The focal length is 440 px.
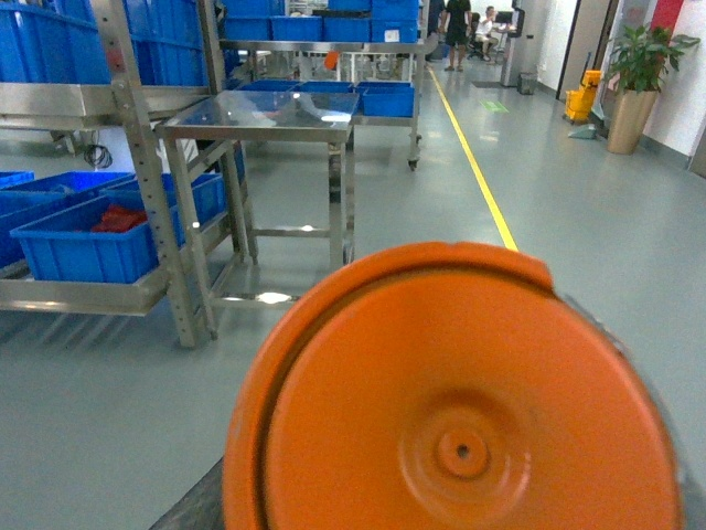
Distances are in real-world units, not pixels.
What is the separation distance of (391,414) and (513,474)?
23 mm

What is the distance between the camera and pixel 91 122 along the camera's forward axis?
3.513ft

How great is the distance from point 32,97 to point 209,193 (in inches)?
38.03

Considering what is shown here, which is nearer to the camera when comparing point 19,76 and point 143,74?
point 19,76

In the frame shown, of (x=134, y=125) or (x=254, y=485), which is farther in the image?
(x=134, y=125)

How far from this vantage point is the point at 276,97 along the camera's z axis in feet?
5.508

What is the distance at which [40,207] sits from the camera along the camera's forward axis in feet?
5.122

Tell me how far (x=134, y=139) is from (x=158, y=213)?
220mm

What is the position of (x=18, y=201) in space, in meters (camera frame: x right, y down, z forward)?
(-1.308, -0.284, 1.688)

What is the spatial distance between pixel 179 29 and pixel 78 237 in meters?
0.825

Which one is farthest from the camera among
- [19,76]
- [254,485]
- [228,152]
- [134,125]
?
[228,152]

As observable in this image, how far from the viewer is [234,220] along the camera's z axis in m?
2.007

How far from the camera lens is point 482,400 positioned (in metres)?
0.079

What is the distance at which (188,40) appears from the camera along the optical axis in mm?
1606

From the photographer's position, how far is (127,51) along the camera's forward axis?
1095 millimetres

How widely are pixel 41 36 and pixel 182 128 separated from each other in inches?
13.78

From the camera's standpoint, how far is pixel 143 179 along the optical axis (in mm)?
1247

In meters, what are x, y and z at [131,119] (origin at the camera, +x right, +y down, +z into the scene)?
(-0.601, -0.411, 1.161)

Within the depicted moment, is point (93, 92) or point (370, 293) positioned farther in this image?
point (93, 92)

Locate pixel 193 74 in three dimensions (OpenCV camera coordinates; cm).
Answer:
(-63.5, -76.7, 168.1)

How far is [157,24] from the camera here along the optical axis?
1411mm

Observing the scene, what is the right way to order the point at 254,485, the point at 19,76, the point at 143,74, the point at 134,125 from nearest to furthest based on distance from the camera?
the point at 254,485 → the point at 19,76 → the point at 134,125 → the point at 143,74
